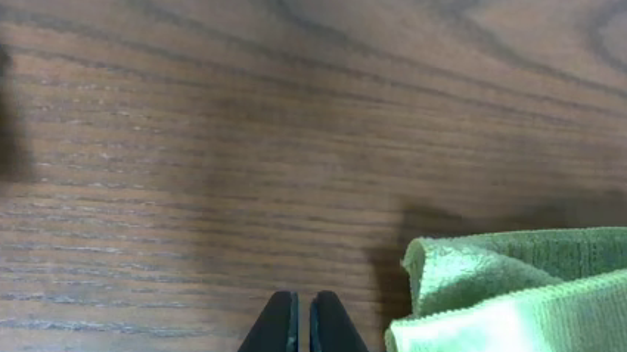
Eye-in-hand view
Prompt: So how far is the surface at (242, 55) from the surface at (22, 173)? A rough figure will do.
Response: 11 centimetres.

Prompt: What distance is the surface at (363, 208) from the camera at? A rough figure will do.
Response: 23 centimetres.

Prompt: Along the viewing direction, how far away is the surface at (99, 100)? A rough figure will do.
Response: 20 centimetres.

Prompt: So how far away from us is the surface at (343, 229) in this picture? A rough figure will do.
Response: 22 centimetres.

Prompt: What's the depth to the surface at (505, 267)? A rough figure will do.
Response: 20 centimetres.

